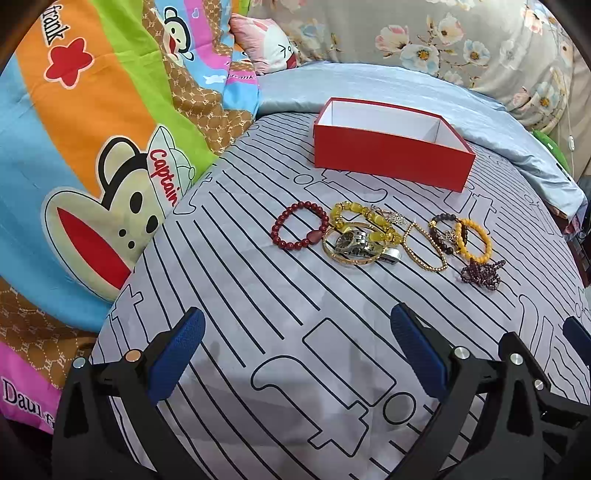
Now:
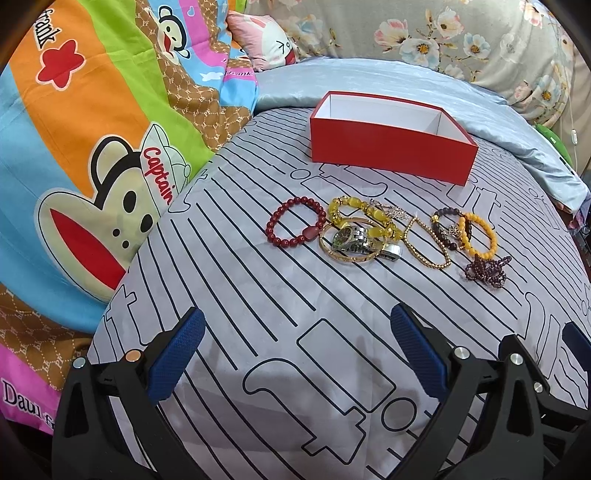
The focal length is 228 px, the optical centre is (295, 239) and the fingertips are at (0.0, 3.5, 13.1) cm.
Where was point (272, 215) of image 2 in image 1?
[277, 219]
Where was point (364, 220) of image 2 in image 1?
[365, 225]
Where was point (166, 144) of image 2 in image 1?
[171, 147]
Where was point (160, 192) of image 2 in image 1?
[165, 194]
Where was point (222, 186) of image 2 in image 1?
[227, 189]
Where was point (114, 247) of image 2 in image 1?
[120, 248]
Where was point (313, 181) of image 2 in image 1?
[316, 186]
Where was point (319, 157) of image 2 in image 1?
[321, 163]
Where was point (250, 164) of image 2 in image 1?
[254, 168]
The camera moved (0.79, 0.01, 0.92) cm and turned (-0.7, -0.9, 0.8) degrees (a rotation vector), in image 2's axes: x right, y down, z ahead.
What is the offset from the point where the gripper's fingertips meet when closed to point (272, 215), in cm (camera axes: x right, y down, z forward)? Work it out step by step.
Same point in image 1: (277, 219)
Lens distortion: small
Without the rotation = (277, 219) rotated by (0.7, 0.9, -0.8) degrees = (280, 216)
Parallax in x = 280 - 272 = 8 px, too small to triangulate
Depth by eye: about 23.7 cm
Right of the camera = (x - centre x) * depth / focal length = (272 - 295) * 23.7 / 228 = -2.4 cm
Down from the camera = (y - centre y) * depth / focal length = (215 - 239) * 23.7 / 228 = -2.5 cm
Offset = (right, down, depth) - fingertips = (-2.4, -2.5, 23.7) - (0.0, 3.5, 13.1) = (-2.4, -6.0, 10.6) cm
Would the fingertips close on that exact spot? no
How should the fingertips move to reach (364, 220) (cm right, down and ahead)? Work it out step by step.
Same point in image 1: (365, 225)
Lens distortion: small
Without the rotation = (365, 225) rotated by (0.7, 0.9, -0.8) degrees = (369, 221)
Parallax in x = 369 - 364 = 5 px, too small to triangulate
Depth by eye: about 21.7 cm
Right of the camera: about 6.8 cm
Down from the camera: about -1.9 cm
Offset = (right, down, depth) - fingertips = (6.8, -1.9, 21.7) - (0.0, 3.5, 13.1) = (6.8, -5.4, 8.6) cm
Would the fingertips close on that exact spot? no
